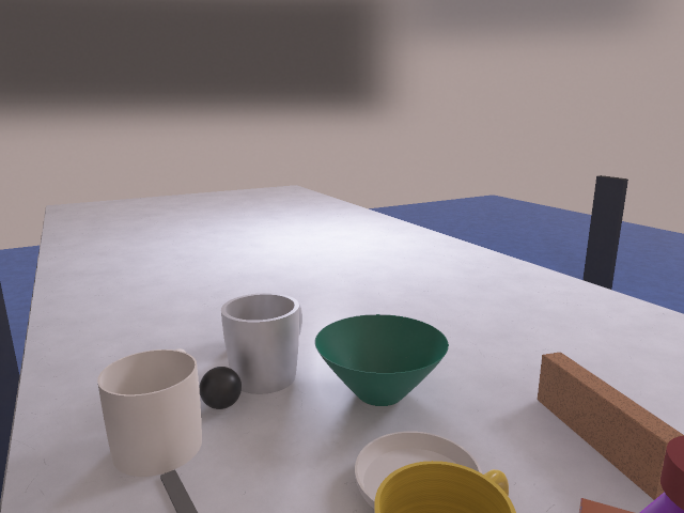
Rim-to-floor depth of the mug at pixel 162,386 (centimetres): 7.4
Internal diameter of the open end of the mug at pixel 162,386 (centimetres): 7.8
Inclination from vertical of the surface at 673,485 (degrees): 0
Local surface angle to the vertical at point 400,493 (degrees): 1
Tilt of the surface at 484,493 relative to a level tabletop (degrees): 90
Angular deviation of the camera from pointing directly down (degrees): 74
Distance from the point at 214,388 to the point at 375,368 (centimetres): 18.1
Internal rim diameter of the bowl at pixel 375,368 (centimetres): 13.7
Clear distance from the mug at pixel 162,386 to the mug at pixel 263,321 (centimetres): 4.2
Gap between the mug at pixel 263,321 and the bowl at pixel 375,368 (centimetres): 2.4
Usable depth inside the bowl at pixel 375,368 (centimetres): 5.7
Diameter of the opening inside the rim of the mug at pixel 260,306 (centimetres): 7.5
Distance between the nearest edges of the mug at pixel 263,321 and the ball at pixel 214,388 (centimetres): 0.8
